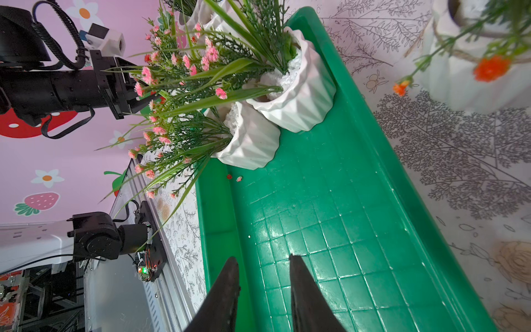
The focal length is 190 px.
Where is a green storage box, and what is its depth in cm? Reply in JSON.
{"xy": [330, 205], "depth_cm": 21.9}
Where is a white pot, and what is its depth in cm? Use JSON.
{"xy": [299, 109], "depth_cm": 20.4}
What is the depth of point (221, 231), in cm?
27.1
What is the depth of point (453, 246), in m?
0.15
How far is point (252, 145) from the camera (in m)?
0.23
